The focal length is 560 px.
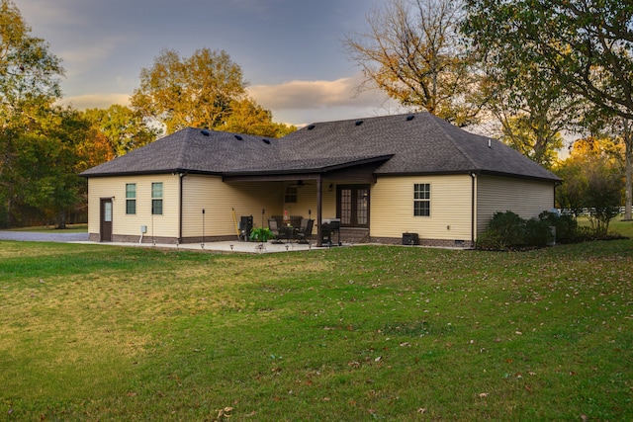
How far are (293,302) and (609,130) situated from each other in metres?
32.2

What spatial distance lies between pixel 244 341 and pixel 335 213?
1726 centimetres

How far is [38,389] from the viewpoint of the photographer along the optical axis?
5.32 meters

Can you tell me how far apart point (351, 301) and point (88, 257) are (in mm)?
10590

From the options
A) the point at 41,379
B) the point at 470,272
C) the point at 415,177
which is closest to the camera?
the point at 41,379

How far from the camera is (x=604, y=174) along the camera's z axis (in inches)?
2243

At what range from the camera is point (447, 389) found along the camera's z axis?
5238 mm

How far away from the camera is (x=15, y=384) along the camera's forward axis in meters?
5.45

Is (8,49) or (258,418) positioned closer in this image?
(258,418)

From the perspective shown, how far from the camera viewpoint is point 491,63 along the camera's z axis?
591 inches

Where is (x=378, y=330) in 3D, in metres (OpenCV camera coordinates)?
(0.84, 1.62, 7.56)

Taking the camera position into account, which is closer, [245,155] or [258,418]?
[258,418]

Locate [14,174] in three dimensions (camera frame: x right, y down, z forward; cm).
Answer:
(-1908, -231, 3528)

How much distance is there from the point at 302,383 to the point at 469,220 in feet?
53.5

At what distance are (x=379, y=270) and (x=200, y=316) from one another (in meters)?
6.21

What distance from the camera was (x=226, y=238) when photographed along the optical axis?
78.9 ft

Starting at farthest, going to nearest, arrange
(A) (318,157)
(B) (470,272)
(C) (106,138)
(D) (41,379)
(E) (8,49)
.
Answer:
(C) (106,138) → (E) (8,49) → (A) (318,157) → (B) (470,272) → (D) (41,379)

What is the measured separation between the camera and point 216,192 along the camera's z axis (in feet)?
77.6

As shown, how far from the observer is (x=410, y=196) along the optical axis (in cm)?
2200

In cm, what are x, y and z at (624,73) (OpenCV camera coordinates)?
(795, -355, 1441)

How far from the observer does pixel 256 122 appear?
156 ft

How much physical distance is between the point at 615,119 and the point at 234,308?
58.9 feet
